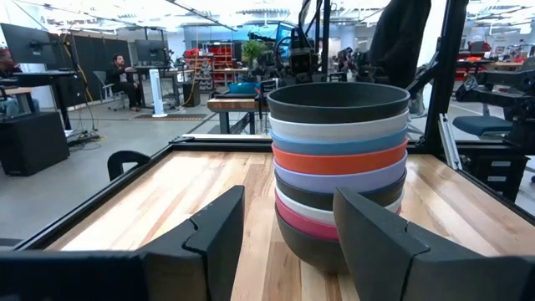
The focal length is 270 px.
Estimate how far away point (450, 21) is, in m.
0.61
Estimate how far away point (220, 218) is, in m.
0.08
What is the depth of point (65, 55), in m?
3.84
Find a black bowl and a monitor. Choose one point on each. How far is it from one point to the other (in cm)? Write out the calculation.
Black bowl: pixel (343, 109), depth ≈ 22.3 cm
Monitor: pixel (27, 40), depth ≈ 328.6 cm
Gap in the image plane ≈ 331.1 cm
Depth gap = 328.6 − 22.3 = 306.3 cm
Total distance = √(gap in the image plane² + depth gap²) = √(331.1² + 306.3²) = 451.1 cm
